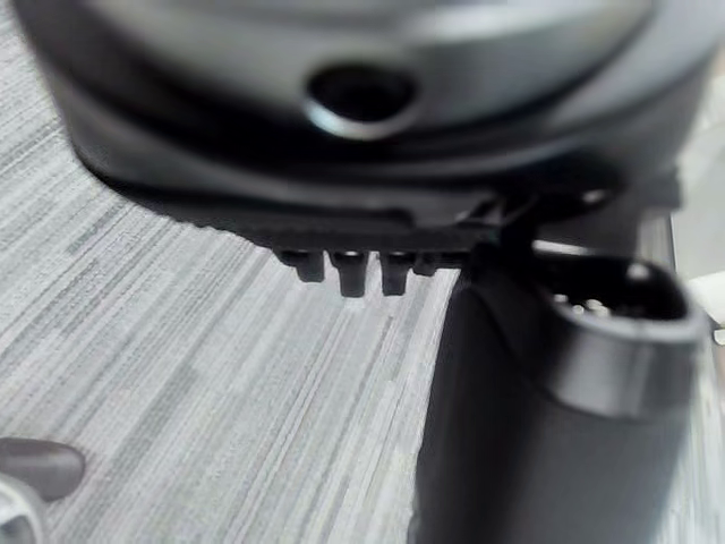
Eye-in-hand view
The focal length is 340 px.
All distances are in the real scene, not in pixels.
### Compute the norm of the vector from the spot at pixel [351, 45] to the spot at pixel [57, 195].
Roughly 27.5 in.

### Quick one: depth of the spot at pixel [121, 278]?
Roughly 21.1 in.

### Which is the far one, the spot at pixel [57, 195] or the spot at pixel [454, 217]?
The spot at pixel [57, 195].

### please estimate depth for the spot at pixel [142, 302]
Roughly 21.3 in.

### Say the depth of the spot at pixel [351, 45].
Roughly 1.4 in.

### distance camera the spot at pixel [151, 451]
Roughly 19.8 in.

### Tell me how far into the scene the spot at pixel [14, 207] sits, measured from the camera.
Roughly 19.3 in.

